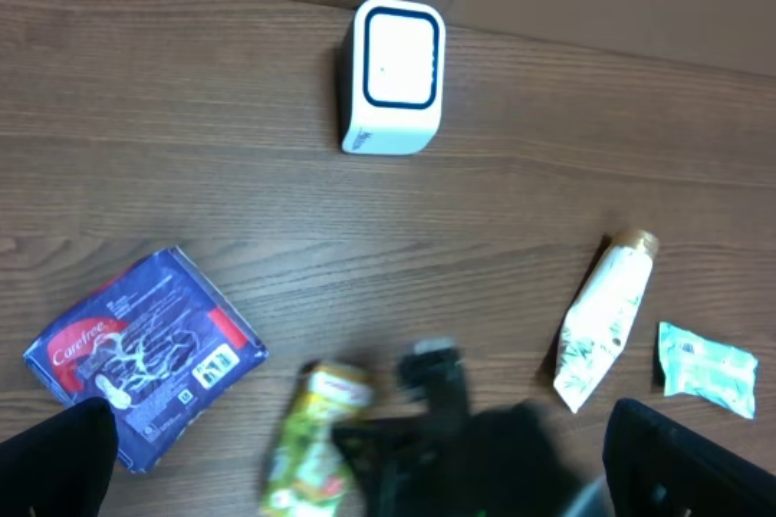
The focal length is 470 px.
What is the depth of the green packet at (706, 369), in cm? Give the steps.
Real span ≈ 6.9 cm
Endpoints: (700, 396), (714, 342)
Span in pixels = √((714 − 700)² + (396 − 342)²) = 56 px
Distance from the camera = focal length × real span / span in pixels = 470 × 6.9 / 56 = 57.9 cm
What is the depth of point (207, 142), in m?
0.439
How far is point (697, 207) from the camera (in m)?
0.616
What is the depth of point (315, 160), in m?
0.467
